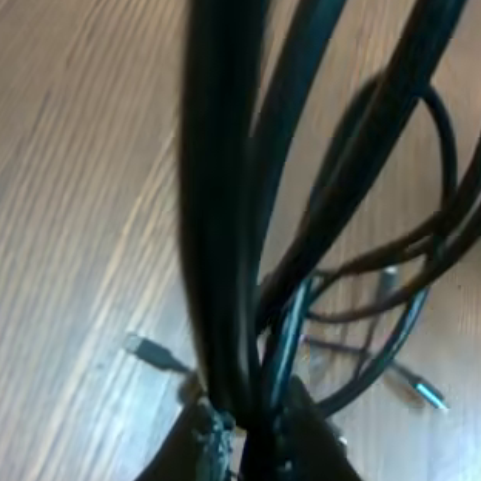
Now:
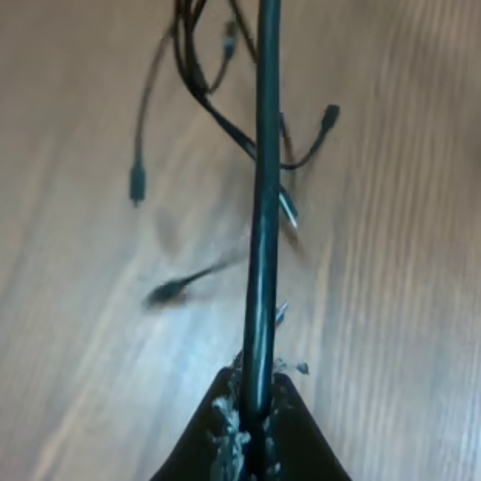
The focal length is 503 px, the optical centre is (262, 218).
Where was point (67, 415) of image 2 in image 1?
out of view
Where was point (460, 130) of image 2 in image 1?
[430, 183]
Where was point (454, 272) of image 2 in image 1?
[439, 336]
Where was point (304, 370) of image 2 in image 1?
hidden
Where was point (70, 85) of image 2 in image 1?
[4, 141]
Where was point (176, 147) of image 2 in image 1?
[131, 210]
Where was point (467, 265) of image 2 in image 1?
[452, 328]
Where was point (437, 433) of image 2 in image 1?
out of view
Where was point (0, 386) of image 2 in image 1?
out of view
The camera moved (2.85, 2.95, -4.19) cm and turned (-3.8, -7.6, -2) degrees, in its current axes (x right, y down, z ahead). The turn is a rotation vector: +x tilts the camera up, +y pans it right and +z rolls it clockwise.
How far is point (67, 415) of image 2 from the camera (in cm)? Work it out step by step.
Match in image 1: out of view, so can't triangulate
Estimated depth ~ 39.0 cm
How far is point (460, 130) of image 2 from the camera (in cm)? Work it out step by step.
Match in image 1: (430, 183)
Lens distortion: small
Without the rotation = (430, 183) rotated by (3.8, 7.6, 2) degrees = (511, 154)
Disparity in x = 511 - 460 = 51 px
Pixels from centre = 511 - 262 = 249 px
Depth = (focal length * move right - pixels from centre * move ahead) / disparity = (503 * 2.85 - 249 * (-4.19)) / 51 = (1433.55 - (-1043.31)) / 51 = 2476.86 / 51 = 48.6 cm
